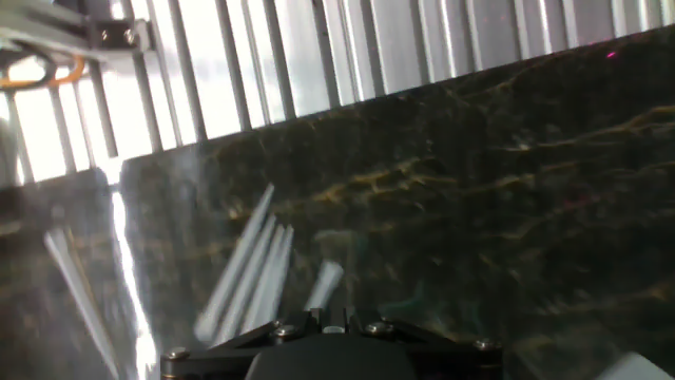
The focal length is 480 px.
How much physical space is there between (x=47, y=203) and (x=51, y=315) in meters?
0.10

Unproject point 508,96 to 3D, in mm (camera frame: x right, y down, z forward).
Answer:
(145, -76, 411)

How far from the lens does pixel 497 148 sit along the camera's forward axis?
0.42 m

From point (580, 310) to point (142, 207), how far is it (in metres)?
0.41

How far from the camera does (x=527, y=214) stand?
421mm

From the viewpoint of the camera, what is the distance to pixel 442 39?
409 millimetres

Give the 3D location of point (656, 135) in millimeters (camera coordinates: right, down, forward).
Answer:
(271, -42, 410)

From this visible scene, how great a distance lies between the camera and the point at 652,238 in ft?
1.38

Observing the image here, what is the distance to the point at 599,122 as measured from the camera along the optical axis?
1.347 feet

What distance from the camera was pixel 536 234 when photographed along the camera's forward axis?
0.42 metres

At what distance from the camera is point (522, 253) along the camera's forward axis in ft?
1.40

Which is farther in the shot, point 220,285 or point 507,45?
point 220,285

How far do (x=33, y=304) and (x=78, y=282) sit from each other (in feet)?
0.16

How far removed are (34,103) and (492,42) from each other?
15.98 inches

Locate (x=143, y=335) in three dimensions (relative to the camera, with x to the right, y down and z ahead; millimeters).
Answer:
(-183, 139, 445)

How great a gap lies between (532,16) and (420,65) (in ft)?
0.33

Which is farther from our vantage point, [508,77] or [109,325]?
[109,325]

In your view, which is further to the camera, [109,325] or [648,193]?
[109,325]

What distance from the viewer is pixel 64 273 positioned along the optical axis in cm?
44.0

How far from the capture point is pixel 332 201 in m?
0.42

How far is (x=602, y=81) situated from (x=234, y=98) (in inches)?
12.47
